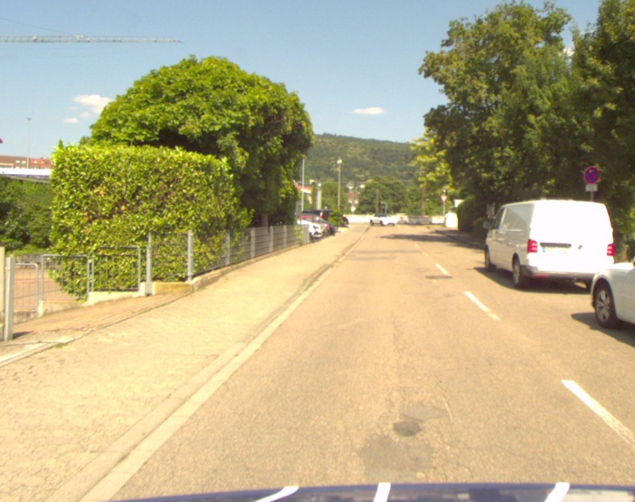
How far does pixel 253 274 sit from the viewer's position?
45.7 feet

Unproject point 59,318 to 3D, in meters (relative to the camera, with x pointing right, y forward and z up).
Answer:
(-4.82, 10.96, -1.26)

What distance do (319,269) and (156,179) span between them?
6287 mm

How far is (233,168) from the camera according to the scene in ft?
40.7

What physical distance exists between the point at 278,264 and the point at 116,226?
659 centimetres

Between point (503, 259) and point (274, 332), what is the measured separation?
680 cm

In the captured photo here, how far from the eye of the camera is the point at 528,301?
11.6m

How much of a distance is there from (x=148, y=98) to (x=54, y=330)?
6082 millimetres

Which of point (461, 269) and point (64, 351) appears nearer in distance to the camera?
point (64, 351)

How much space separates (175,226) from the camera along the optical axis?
10673 millimetres

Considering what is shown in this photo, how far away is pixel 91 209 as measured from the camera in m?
10.7

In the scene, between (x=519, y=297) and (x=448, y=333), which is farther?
(x=519, y=297)

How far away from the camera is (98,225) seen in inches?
432

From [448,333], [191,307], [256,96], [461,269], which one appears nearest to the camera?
[448,333]

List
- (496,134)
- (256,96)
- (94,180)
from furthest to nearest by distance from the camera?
(496,134), (256,96), (94,180)

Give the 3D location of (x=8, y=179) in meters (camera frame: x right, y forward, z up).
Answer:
(-17.12, 32.30, 4.16)

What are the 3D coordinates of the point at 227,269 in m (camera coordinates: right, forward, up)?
(-2.07, 13.17, -0.42)

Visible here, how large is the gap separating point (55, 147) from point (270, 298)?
202 inches

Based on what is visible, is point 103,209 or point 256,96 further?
point 256,96

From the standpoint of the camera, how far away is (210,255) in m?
11.9

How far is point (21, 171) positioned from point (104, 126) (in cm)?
3032

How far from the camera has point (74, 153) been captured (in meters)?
11.3

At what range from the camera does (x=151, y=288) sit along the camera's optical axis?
35.8ft
